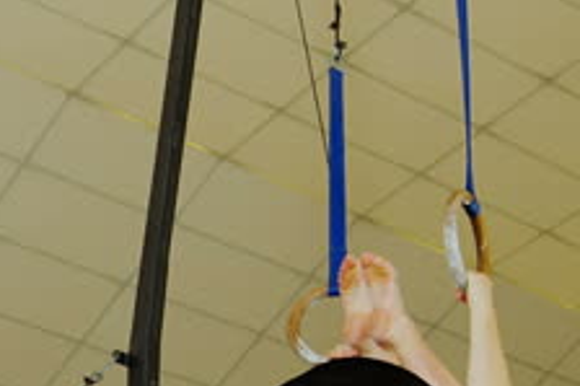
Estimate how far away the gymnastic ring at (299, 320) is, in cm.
373.8
